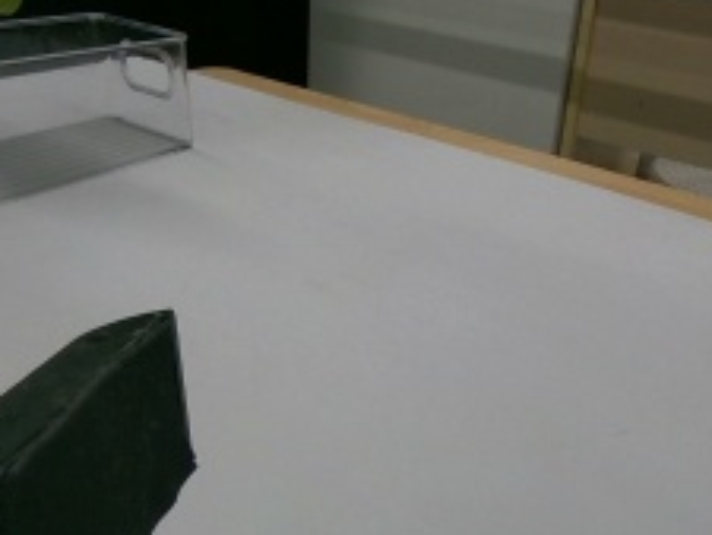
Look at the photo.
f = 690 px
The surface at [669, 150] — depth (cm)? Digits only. 141.9
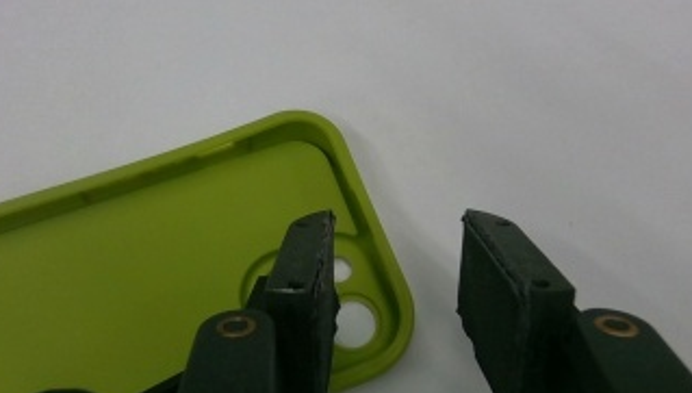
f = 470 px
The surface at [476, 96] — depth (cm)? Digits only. 15.3
